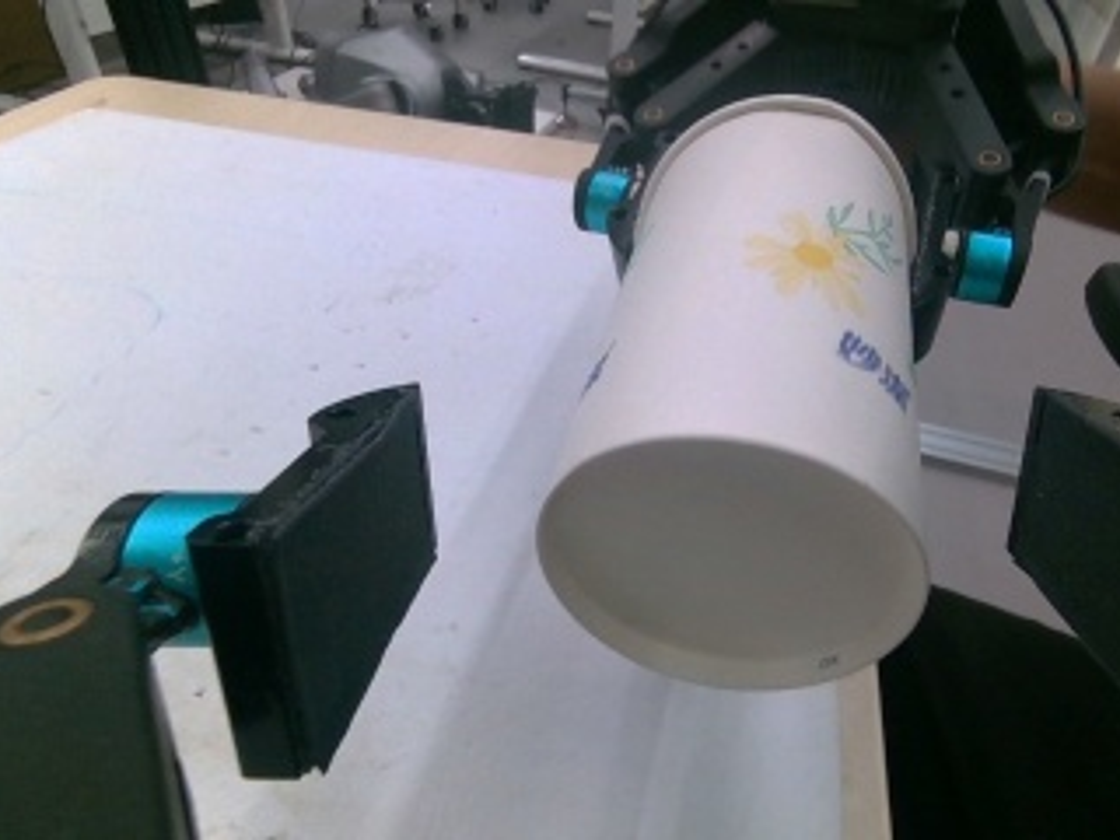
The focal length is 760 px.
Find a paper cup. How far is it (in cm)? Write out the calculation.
Pixel: (729, 544)
Opposite edges: (583, 400), (912, 388)
Span in the image = √((912 − 583)² + (400 − 388)²) = 329 px
Actual span ≈ 4.9 cm
Distance = focal length × actual span ÷ span in the image = 760 × 4.9 ÷ 329 = 11.3 cm
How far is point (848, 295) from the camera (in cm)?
11.7
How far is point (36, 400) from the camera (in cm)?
29.5
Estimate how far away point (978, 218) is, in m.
0.17
